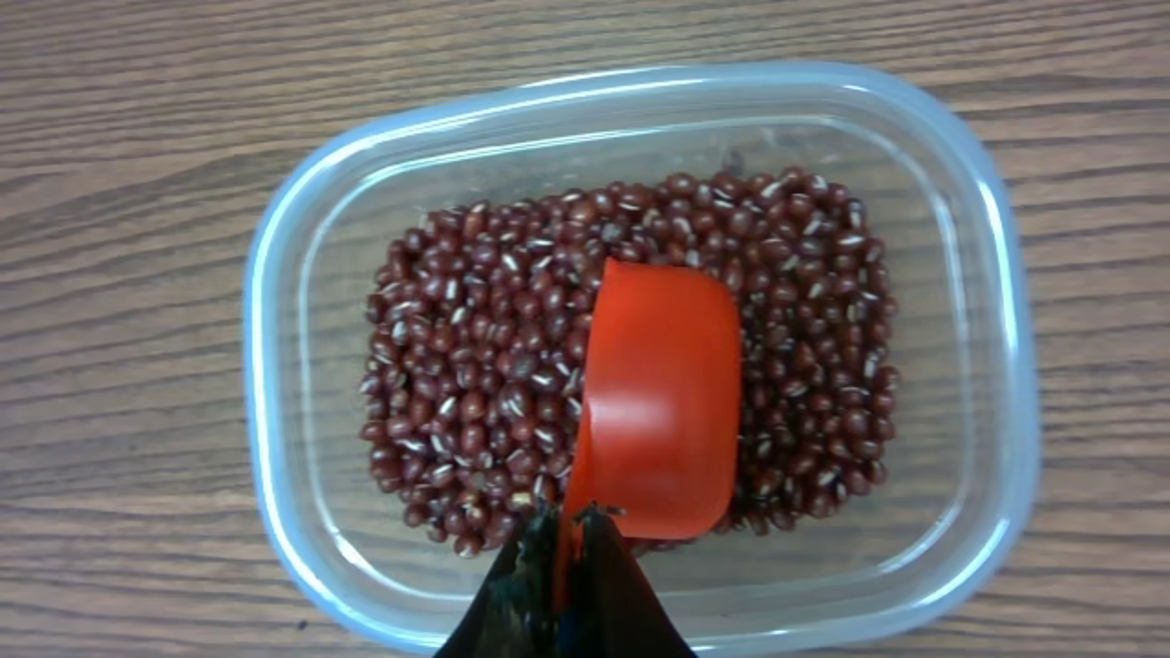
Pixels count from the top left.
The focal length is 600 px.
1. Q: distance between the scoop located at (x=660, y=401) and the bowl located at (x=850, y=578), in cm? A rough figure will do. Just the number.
12
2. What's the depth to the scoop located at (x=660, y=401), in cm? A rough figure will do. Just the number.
11
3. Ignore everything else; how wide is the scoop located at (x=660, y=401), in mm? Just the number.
29
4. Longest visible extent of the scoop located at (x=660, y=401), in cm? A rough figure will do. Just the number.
5
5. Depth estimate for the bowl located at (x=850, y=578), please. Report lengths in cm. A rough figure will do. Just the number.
18
